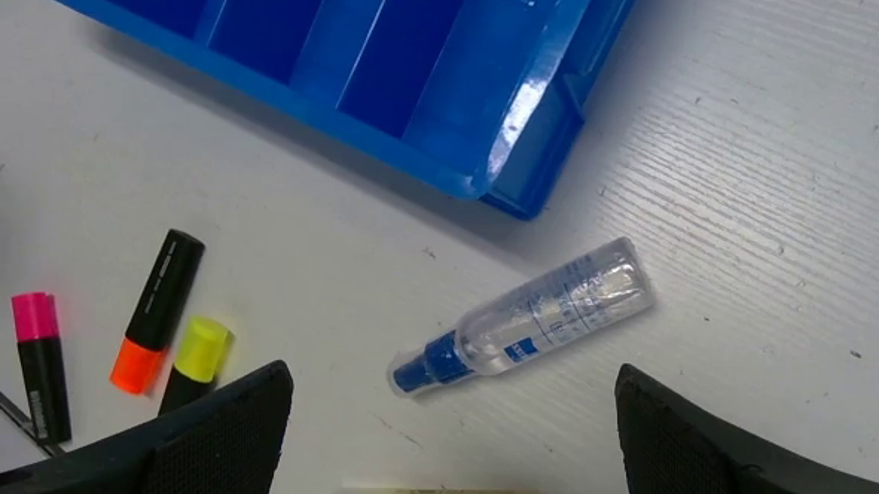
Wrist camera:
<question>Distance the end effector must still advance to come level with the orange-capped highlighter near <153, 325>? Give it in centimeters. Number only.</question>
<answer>13.5</answer>
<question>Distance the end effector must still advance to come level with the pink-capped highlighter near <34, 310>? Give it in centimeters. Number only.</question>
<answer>16.7</answer>
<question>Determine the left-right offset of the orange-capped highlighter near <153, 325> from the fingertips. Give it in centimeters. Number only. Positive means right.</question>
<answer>-19.2</answer>
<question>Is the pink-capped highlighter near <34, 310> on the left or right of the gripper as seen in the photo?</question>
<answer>left</answer>
